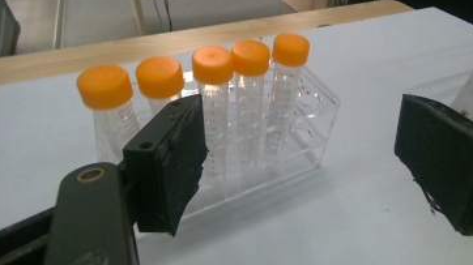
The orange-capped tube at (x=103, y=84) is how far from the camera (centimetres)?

12.1 centimeters

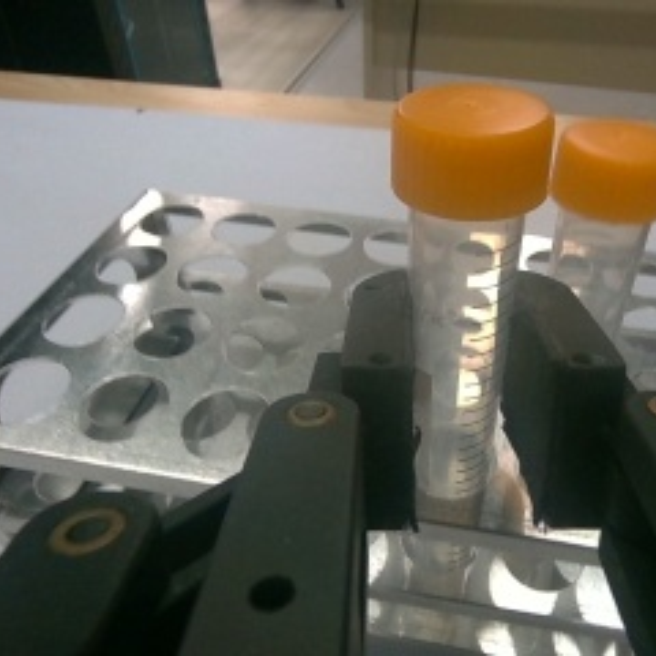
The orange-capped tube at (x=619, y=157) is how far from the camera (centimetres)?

9.5 centimeters

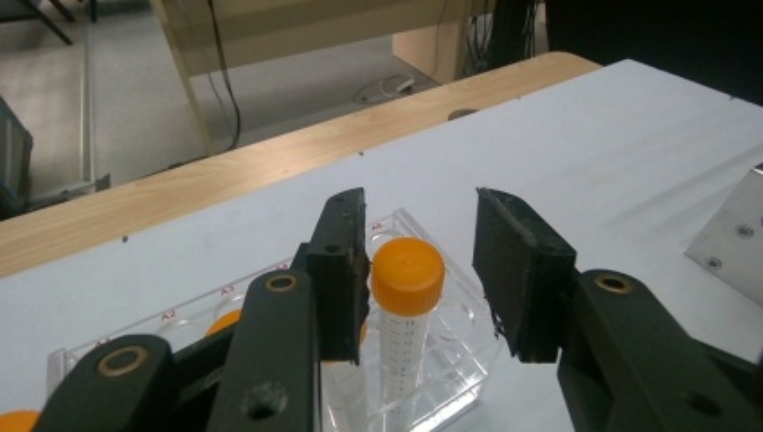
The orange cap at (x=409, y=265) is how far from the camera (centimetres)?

9.4 centimeters

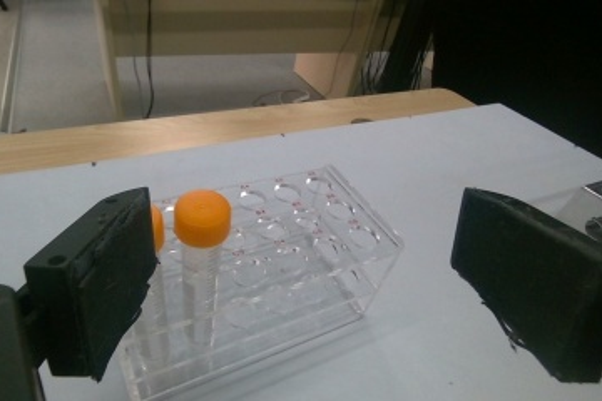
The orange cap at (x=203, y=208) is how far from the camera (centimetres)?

13.2 centimeters

